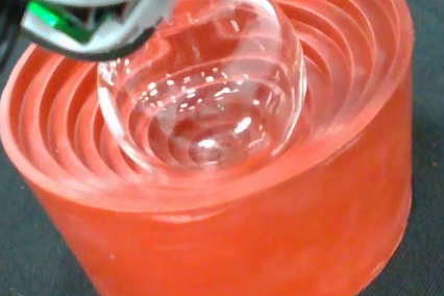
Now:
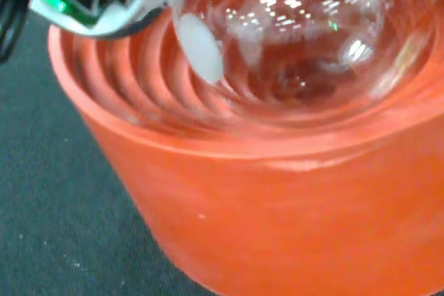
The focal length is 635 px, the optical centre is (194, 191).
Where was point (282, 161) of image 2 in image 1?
[164, 215]
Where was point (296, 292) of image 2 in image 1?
out of view
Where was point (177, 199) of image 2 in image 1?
[92, 242]
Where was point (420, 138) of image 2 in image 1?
[266, 200]
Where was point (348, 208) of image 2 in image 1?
[221, 252]
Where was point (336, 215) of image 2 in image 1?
[212, 257]
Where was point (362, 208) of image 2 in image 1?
[231, 252]
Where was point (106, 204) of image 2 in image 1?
[51, 244]
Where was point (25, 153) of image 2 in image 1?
out of view
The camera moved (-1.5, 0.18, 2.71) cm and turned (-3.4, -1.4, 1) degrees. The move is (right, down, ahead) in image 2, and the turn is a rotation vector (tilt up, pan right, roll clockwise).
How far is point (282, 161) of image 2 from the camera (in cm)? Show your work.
Same point in image 1: (164, 215)
Lens distortion: small
Corrected for the turn = (164, 215) rotated by (3.4, 1.4, -1) degrees = (180, 178)
Shift in x = 180 - 282 = -102 px
Pixels from centre = 180 - 194 = -14 px
Depth = (focal length · move right - pixels from centre · move ahead) / shift = (635 · (-1.5) - (-14) · 2.71) / (-102) = (-952.5 - (-37.94)) / (-102) = -914.56 / (-102) = 9.0 cm
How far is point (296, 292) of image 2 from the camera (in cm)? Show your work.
Same point in image 1: out of view, so can't triangulate
Depth by eye ≈ 11.6 cm
